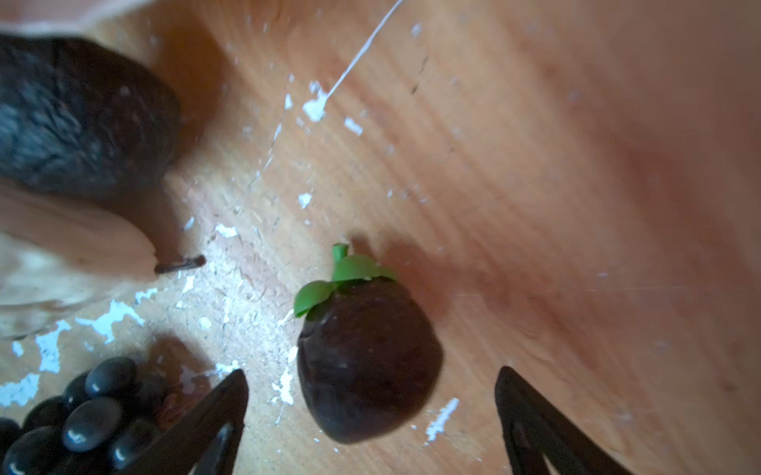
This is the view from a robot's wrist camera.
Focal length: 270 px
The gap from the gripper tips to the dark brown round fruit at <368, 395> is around 0.008 m.
